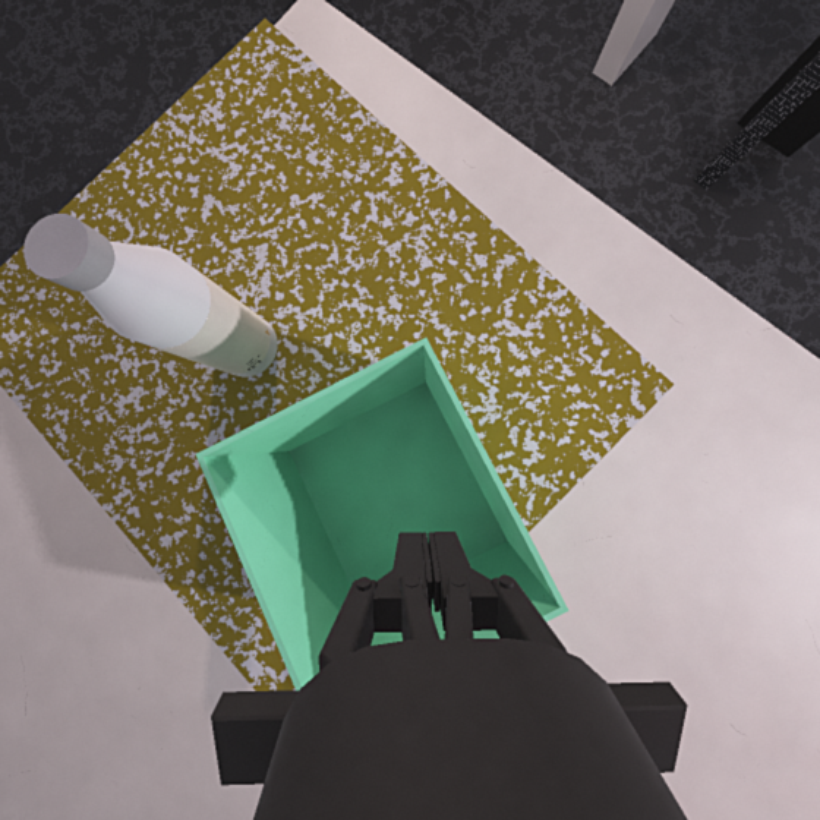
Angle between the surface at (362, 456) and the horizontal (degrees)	0 degrees
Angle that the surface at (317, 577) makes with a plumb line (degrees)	0 degrees
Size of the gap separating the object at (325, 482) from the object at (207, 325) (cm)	7.2 centimeters
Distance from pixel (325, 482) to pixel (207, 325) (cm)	14.9 centimeters
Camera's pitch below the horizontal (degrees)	84 degrees
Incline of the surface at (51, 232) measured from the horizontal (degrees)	0 degrees
